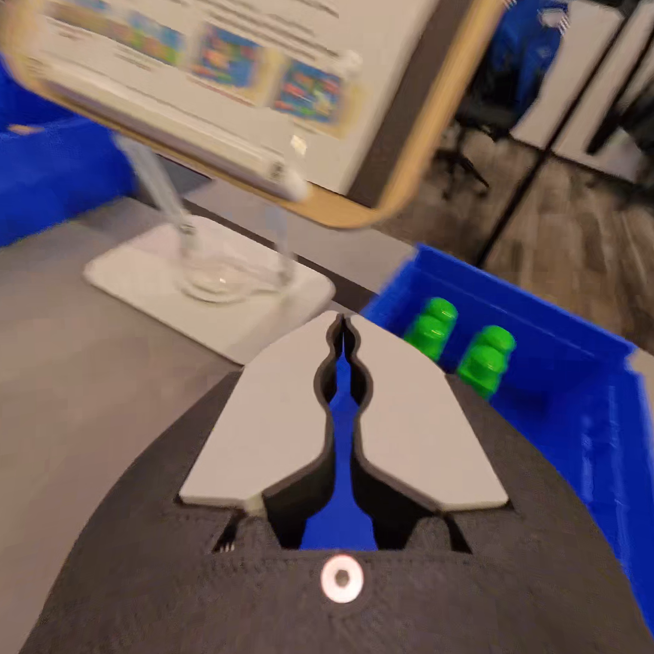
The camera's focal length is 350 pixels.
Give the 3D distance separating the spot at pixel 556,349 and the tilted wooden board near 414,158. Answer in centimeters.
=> 23.4
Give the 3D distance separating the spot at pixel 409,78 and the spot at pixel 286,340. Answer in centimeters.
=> 20.9
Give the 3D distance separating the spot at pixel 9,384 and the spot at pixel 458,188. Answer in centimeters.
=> 293.0
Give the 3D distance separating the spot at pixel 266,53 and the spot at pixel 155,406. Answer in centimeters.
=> 27.4
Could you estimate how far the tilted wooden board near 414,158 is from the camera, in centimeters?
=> 22.3
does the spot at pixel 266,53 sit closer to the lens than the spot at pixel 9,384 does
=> Yes
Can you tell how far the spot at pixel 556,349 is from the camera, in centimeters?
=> 32.4
